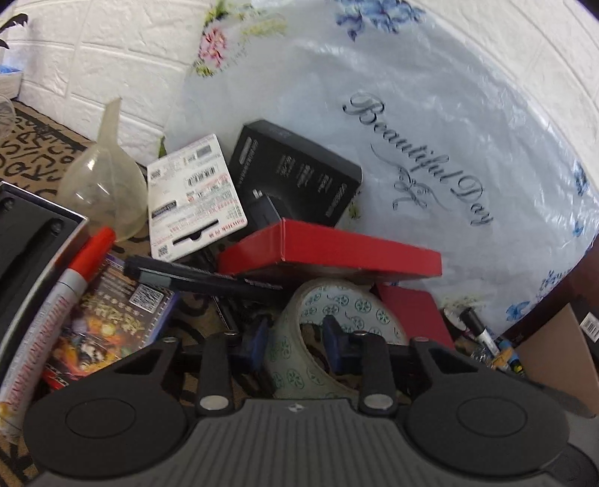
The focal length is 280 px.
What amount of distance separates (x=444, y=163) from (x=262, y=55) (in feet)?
0.592

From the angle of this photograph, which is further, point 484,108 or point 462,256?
point 462,256

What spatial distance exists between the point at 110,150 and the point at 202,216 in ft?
0.296

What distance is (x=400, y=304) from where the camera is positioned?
0.218 metres

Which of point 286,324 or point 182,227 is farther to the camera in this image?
point 182,227

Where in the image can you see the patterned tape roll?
(337, 311)

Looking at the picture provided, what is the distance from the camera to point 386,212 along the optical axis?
0.813 feet

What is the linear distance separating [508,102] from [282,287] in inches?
9.71

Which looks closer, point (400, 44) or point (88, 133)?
point (400, 44)

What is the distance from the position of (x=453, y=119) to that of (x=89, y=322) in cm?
29.1

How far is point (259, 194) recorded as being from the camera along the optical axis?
22.0 centimetres

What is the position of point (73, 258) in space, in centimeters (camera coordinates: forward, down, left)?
(12.2, 0.2, 12.8)

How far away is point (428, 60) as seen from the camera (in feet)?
0.536

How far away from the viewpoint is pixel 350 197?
210mm

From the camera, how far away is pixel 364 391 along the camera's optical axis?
64 mm

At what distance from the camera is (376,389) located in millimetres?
65

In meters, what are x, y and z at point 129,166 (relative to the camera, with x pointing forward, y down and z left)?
(0.183, -0.069, 0.131)

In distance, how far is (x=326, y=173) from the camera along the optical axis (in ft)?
0.665
